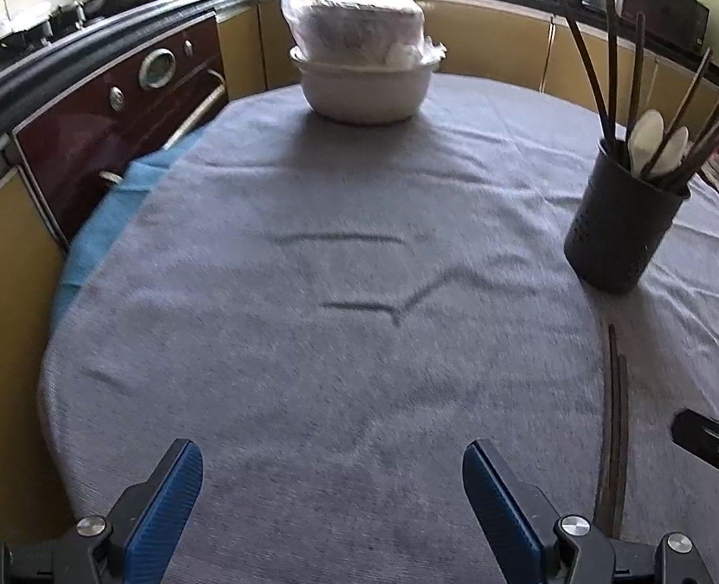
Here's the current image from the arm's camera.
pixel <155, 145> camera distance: 48.1 cm
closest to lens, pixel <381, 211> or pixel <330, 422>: pixel <330, 422>
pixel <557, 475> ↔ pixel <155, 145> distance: 57.6 cm
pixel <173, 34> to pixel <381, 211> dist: 47.7 cm
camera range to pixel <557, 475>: 18.3 cm
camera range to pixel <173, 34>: 48.4 cm
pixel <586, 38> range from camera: 90.6 cm
